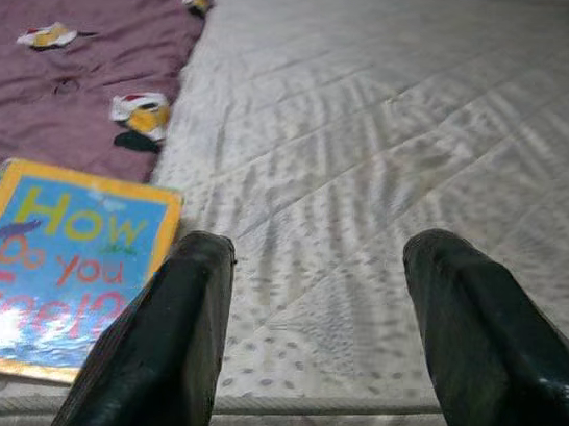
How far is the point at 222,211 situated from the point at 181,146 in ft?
0.455

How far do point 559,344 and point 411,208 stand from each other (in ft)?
1.436

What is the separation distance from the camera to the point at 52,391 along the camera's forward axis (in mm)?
294

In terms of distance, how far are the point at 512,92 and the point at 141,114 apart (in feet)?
2.134

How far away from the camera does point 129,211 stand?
1.283ft

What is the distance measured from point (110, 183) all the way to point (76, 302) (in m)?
0.123

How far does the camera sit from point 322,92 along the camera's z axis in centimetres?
69.9

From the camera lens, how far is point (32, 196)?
14.85 inches

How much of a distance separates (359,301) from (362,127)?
0.320 meters

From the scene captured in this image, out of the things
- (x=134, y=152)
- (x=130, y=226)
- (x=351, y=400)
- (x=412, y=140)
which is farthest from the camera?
(x=412, y=140)

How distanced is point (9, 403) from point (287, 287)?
221 mm

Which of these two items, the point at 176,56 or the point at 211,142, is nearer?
the point at 211,142

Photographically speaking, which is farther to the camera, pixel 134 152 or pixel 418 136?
pixel 418 136

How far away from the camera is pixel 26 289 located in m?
0.329

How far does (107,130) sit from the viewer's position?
0.519 m

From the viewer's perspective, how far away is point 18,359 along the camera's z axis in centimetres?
29.8

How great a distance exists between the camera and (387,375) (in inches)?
12.82

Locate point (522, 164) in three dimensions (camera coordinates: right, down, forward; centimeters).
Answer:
(32.9, -6.8, 58.1)

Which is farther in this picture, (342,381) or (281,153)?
(281,153)

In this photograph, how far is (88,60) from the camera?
666 mm

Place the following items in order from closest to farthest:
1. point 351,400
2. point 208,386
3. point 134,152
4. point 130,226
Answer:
point 208,386 → point 351,400 → point 130,226 → point 134,152

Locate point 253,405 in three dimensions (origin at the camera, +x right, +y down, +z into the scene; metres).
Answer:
(-0.022, 0.137, 0.299)

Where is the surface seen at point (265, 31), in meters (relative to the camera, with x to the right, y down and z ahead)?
(-0.041, -0.385, 0.901)
